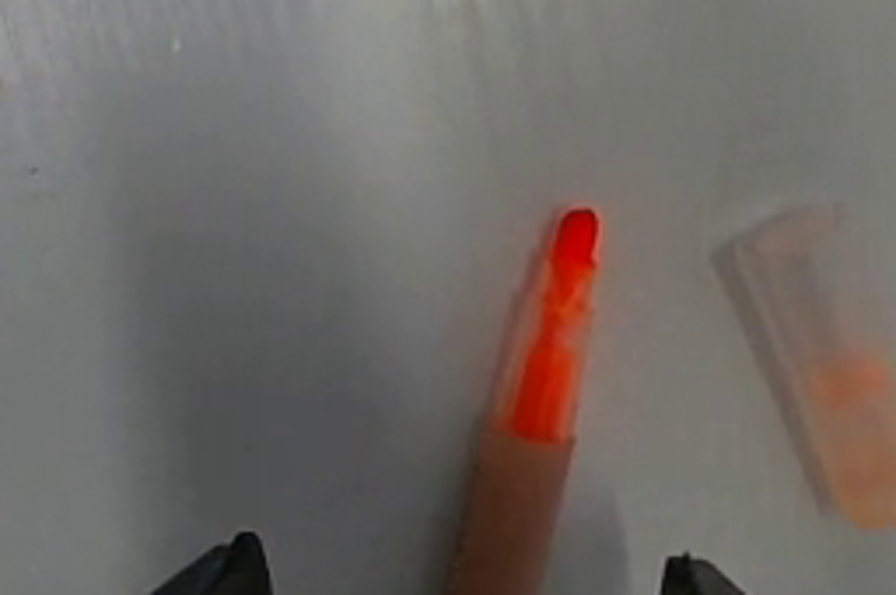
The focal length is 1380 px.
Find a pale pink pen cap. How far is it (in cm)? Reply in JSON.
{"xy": [806, 313], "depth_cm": 16.4}
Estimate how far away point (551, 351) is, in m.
0.157
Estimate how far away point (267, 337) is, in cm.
15.3
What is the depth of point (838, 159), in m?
0.159
